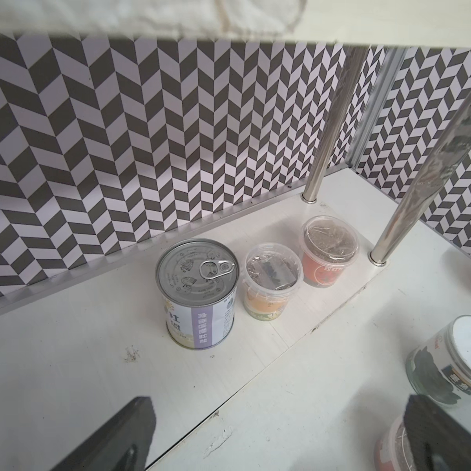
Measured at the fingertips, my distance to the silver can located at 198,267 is 16.7 centimetres.
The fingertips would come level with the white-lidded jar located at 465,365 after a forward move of 15.0 centimetres.
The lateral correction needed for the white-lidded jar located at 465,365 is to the right.
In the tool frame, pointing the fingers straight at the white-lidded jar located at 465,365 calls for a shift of 22.3 centimetres right and 15.3 centimetres down.
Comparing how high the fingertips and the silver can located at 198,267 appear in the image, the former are lower.
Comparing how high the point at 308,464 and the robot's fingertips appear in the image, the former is lower.
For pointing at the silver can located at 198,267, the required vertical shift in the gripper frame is down.
